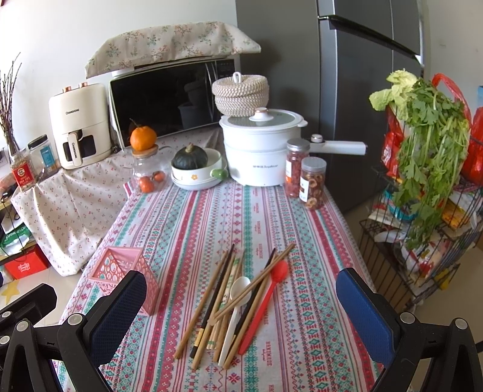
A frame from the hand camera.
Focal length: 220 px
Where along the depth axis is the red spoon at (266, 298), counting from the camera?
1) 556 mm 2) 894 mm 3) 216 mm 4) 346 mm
4)
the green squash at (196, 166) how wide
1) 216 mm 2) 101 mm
2)
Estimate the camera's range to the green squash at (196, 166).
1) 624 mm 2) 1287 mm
1)
